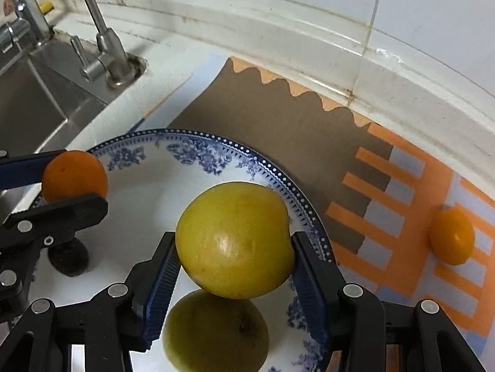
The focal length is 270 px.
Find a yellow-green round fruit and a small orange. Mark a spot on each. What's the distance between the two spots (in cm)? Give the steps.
Yellow-green round fruit: pixel (234, 248), depth ≈ 9.2 cm
Small orange: pixel (73, 174), depth ≈ 12.5 cm
Difference in the image plane ≈ 8.7 cm
Depth difference = 12.5 - 9.2 = 3.3 cm
Total distance = sqrt(difference in the image plane^2 + depth difference^2) = sqrt(8.7^2 + 3.3^2) = 9.3 cm
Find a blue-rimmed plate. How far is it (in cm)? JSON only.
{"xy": [160, 170], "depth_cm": 17.9}
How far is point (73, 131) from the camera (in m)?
0.241
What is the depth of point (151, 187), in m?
0.175
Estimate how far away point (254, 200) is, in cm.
10.1
